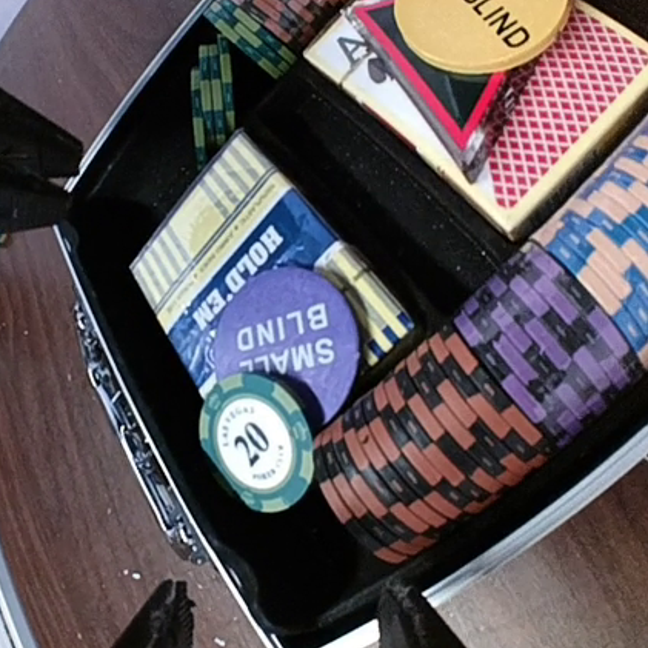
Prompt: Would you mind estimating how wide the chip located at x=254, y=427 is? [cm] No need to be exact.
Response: around 4 centimeters

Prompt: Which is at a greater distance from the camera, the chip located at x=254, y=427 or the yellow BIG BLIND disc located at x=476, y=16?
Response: the chip

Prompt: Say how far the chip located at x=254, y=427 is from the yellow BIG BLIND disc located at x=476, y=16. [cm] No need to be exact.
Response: around 12 centimeters

